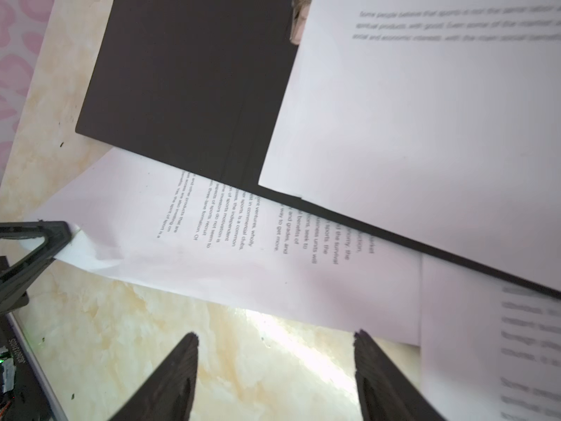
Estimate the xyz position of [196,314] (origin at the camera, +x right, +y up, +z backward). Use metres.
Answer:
(-0.067, -0.077, -0.185)

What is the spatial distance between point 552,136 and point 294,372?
0.17m

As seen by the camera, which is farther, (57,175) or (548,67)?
(57,175)

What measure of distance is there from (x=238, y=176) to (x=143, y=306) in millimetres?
144

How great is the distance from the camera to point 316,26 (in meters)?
0.16

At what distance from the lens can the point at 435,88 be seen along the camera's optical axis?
0.13m

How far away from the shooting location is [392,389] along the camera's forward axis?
6.5 cm

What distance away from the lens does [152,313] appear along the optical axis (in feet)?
0.67

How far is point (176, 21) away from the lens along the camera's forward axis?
0.23 meters

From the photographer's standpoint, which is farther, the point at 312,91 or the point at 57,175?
the point at 57,175

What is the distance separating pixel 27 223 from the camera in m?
0.17

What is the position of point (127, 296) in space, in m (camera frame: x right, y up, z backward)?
(-0.147, -0.077, -0.221)

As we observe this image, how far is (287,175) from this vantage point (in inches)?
6.34

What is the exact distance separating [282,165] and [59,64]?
0.40m

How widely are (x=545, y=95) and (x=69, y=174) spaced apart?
42.4 centimetres

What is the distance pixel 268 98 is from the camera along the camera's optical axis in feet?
0.57

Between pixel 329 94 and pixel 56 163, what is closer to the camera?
pixel 329 94

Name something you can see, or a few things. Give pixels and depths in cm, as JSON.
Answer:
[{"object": "printed sheet", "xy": [231, 262], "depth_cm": 17.5}]
